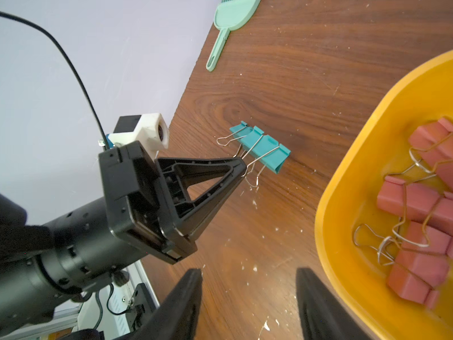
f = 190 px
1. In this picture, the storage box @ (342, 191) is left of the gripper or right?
right
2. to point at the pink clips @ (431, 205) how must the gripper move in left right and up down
right 5.7 in; up 0.1 in
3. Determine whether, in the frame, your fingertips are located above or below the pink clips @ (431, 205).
below
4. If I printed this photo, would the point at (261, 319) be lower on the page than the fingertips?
yes
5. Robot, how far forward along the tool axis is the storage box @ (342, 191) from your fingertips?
2.5 in
